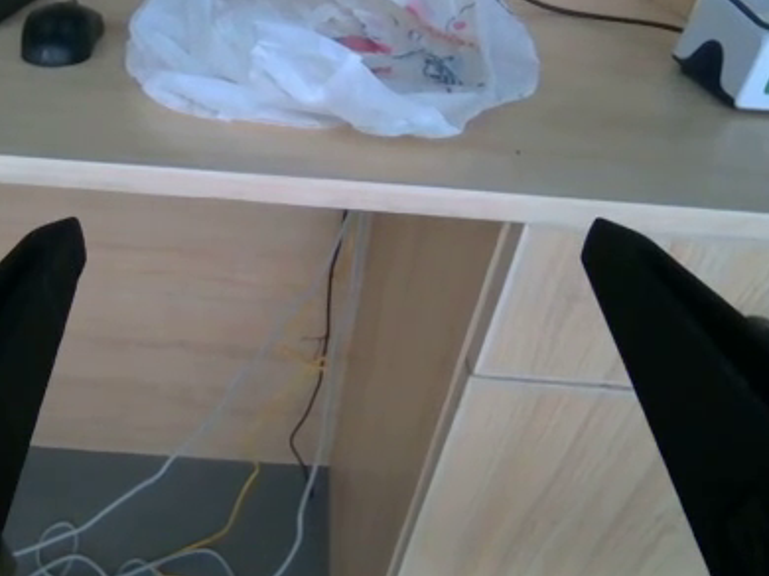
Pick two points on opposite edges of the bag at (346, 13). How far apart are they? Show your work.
Physical span ≈ 29.3 cm
Opposite edges: (140, 5), (519, 21)
Span in pixels = √((519 - 140)² + (21 - 5)²) = 379 px
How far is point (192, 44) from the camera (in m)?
0.432
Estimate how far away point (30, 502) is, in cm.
123.3
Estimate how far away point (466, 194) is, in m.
0.371
